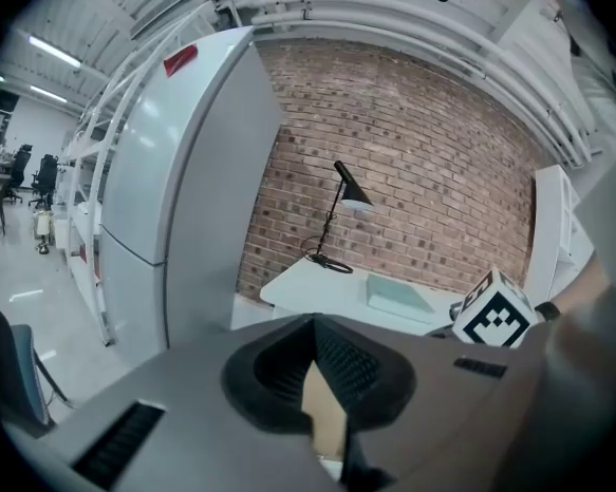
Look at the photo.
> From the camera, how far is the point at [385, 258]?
About 83.0 cm
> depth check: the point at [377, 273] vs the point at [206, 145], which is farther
The point at [377, 273]
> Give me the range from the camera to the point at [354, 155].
About 80.4 cm
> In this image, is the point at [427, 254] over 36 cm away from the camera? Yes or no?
Yes
